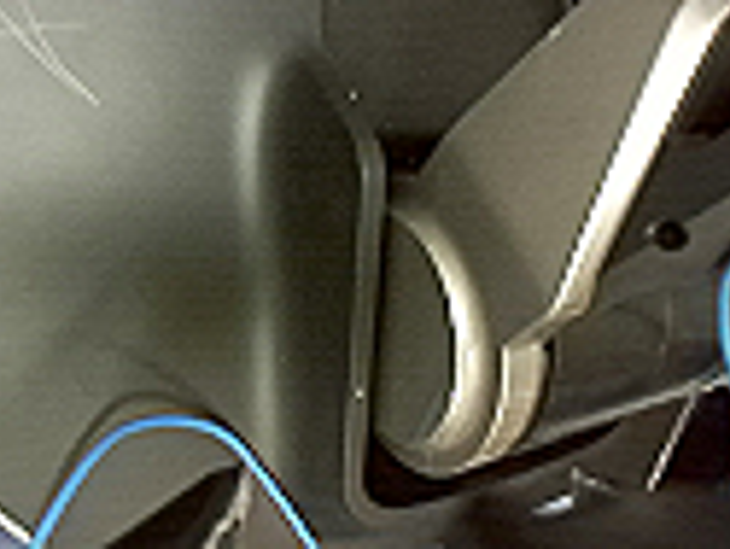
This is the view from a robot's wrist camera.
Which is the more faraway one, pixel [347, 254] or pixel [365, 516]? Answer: pixel [365, 516]
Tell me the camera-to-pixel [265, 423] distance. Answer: 23.6 centimetres
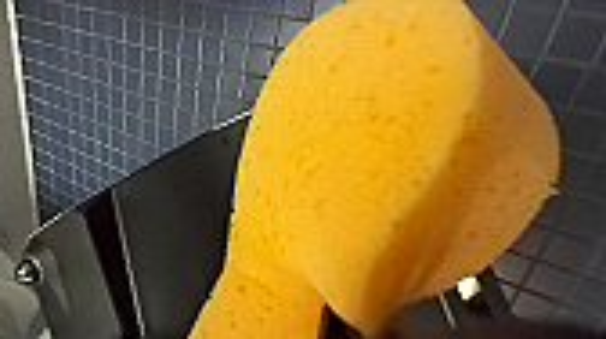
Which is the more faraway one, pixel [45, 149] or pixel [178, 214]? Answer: pixel [45, 149]
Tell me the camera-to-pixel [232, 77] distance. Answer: 56.6 centimetres
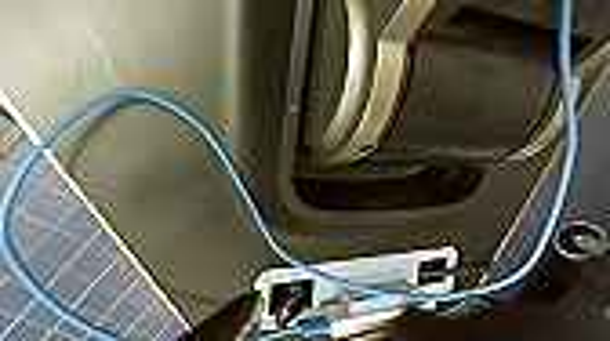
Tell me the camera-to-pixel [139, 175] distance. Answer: 21.3 centimetres
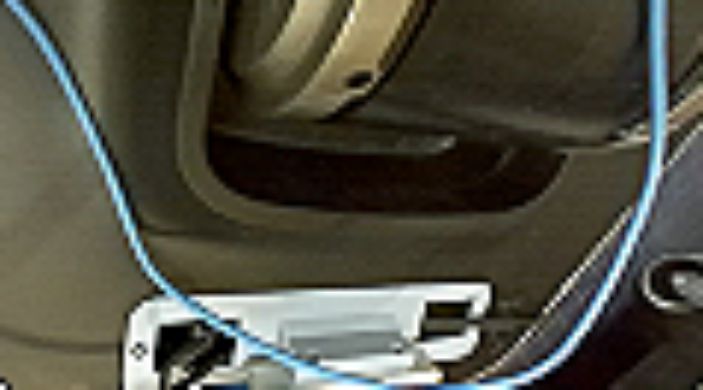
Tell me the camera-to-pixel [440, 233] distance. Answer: 26.8 centimetres
